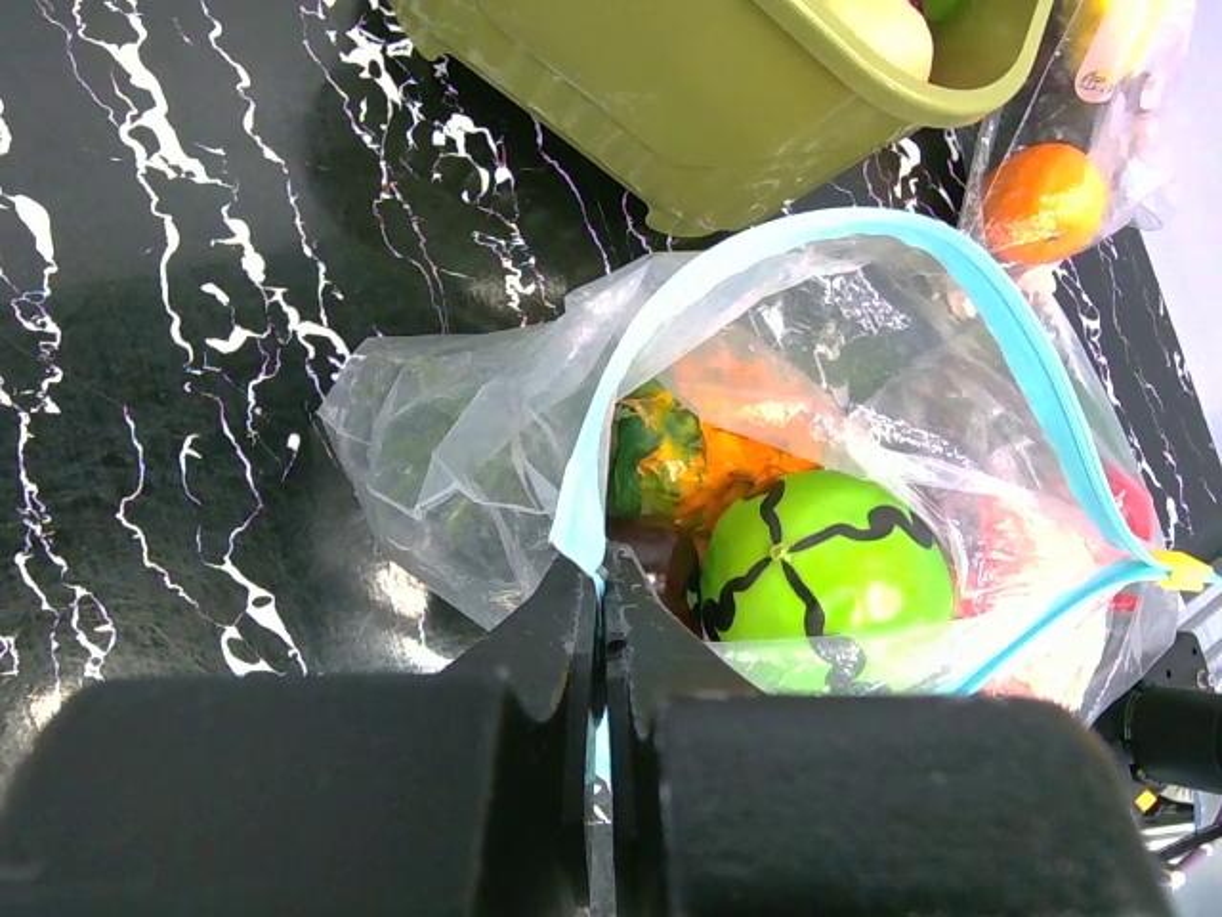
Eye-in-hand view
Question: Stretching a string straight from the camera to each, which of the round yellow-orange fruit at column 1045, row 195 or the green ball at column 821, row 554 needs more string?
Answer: The round yellow-orange fruit.

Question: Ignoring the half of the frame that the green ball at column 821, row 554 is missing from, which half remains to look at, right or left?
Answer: Right.

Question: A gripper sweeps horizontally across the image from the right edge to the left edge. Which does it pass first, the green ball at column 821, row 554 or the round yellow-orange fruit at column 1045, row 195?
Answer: The round yellow-orange fruit.

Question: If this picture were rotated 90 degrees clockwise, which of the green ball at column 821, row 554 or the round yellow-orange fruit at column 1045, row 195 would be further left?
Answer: The green ball.

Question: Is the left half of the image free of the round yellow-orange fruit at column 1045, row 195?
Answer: Yes.

